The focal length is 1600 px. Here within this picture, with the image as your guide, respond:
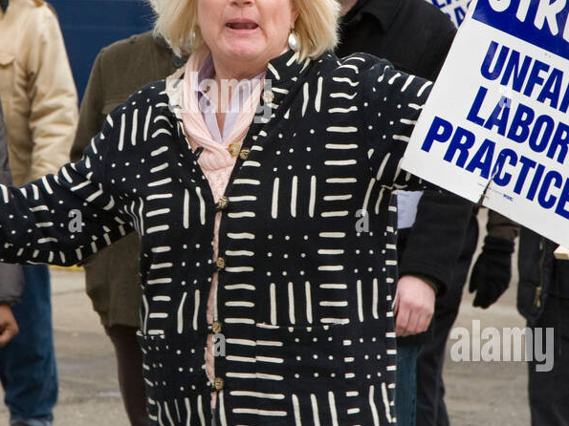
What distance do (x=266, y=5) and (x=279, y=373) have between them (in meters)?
0.74

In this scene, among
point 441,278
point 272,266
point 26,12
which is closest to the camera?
point 272,266

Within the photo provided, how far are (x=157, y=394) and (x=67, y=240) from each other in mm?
381

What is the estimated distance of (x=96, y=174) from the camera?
131 inches

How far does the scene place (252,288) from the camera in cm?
313

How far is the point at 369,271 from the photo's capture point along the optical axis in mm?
3176

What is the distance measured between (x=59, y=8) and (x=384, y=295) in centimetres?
1525

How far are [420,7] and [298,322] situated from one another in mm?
1924

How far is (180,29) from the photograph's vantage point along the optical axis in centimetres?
337

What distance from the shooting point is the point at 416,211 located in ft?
15.2

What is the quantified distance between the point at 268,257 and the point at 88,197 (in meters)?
0.46

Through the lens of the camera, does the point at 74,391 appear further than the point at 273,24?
Yes

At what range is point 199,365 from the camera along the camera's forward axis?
10.4ft

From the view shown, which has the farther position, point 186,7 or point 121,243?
point 121,243

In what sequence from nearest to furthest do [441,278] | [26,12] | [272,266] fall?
[272,266]
[441,278]
[26,12]

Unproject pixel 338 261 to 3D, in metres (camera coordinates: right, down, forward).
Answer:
(0.10, 0.09, 3.14)

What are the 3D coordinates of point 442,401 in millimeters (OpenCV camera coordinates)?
(535, 640, 5482)

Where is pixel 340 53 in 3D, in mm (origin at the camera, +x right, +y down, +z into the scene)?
(168, -476, 4740)

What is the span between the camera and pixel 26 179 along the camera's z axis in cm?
662

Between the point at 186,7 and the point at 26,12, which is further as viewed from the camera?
the point at 26,12

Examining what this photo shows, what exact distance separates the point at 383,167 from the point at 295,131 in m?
0.19

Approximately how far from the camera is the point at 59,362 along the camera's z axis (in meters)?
8.49

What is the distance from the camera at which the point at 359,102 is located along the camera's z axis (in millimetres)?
3223
